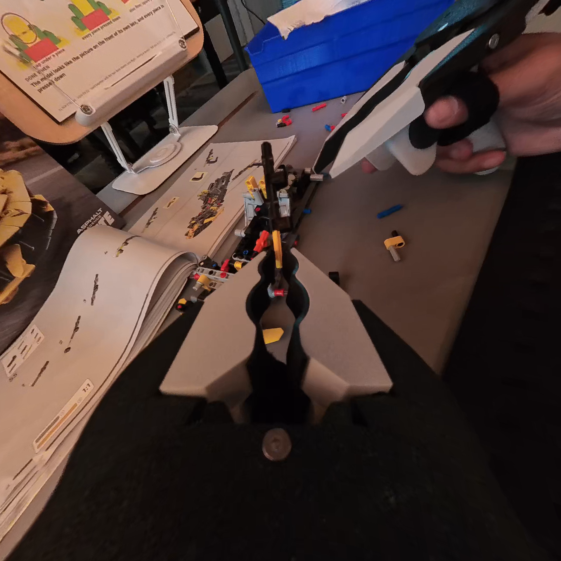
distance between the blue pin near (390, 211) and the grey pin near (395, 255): 5.6 centimetres
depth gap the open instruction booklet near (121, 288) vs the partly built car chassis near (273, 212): 10.6 centimetres
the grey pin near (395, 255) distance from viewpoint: 20.0 centimetres
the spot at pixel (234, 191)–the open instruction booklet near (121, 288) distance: 19.3 centimetres
